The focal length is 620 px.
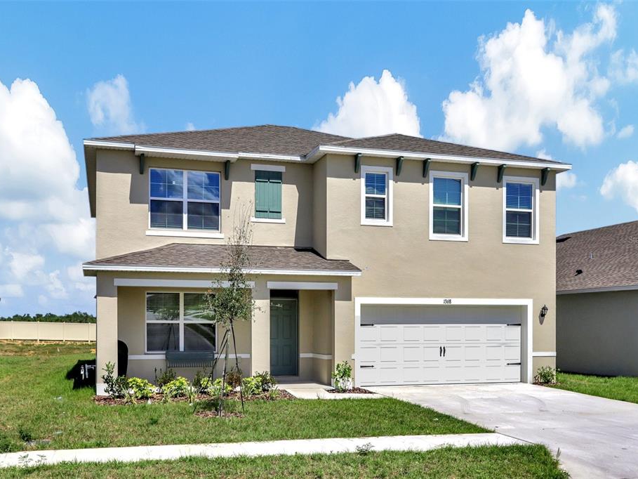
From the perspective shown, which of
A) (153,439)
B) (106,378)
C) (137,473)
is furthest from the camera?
(106,378)

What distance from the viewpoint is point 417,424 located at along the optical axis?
1156 cm

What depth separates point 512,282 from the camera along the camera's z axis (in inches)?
733

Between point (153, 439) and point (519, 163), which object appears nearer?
point (153, 439)

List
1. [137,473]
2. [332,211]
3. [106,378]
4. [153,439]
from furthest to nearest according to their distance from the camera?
1. [332,211]
2. [106,378]
3. [153,439]
4. [137,473]

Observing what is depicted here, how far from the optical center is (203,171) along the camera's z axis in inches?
688

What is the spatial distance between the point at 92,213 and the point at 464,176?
12963mm

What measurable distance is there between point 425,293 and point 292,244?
4062mm

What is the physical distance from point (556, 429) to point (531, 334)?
7.09 metres

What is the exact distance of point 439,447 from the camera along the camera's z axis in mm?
9853

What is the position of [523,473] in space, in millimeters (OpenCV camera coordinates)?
(2889, 3302, 8885)

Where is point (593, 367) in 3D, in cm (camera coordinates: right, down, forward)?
(951, 444, 2182)

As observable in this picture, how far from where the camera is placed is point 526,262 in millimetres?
18776

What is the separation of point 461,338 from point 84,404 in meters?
10.4

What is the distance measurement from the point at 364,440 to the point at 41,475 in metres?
4.94

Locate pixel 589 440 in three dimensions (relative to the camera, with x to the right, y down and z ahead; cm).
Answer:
(470, 349, 1092)

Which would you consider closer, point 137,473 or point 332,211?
point 137,473

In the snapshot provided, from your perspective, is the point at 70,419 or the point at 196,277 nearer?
the point at 70,419

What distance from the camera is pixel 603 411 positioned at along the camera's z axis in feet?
45.5

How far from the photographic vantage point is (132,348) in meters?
16.2

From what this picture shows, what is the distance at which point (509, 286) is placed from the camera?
1859 cm

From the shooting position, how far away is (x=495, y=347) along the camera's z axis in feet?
60.6

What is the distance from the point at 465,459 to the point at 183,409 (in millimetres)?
5914
